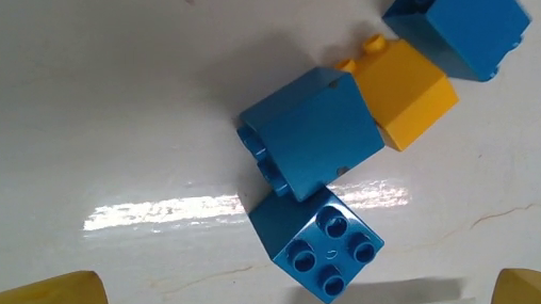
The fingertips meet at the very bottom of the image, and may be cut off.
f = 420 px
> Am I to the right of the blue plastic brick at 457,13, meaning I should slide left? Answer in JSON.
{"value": false}
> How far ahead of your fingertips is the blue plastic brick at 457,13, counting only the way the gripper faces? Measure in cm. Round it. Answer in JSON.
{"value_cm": 9}
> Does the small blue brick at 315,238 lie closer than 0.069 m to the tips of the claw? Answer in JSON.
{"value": true}
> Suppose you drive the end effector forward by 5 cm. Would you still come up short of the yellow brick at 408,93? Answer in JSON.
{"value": true}
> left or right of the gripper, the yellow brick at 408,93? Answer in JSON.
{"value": "right"}
